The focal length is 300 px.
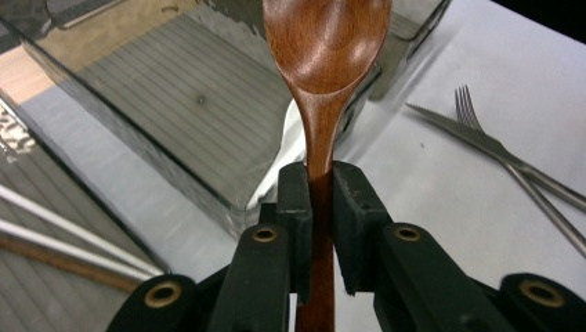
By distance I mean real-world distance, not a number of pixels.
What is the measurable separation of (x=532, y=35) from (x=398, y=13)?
0.177 m

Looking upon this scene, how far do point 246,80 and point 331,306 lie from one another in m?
0.249

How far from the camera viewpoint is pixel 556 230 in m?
0.256

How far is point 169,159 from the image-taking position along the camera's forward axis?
0.175 m

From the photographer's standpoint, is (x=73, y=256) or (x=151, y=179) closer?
(x=73, y=256)

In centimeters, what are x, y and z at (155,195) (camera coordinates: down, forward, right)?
(2.3, 23.7, -10.9)

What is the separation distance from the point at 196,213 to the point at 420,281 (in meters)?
0.205

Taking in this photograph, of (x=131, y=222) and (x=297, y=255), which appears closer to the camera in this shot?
(x=297, y=255)

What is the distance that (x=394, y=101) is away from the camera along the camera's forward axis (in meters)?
0.308

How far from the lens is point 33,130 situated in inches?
9.87

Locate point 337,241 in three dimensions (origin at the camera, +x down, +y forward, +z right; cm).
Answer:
(2.2, 8.7, 1.3)

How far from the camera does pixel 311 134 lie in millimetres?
90

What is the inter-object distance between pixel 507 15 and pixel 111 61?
0.486 m

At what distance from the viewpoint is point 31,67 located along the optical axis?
0.931 feet

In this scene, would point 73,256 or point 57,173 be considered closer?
point 73,256

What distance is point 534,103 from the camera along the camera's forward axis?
0.325 metres

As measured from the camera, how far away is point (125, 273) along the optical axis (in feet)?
0.662

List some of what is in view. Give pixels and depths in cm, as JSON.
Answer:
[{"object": "steel fork", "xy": [516, 172], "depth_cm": 27.6}, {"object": "steel knife", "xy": [484, 141], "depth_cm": 28.5}]
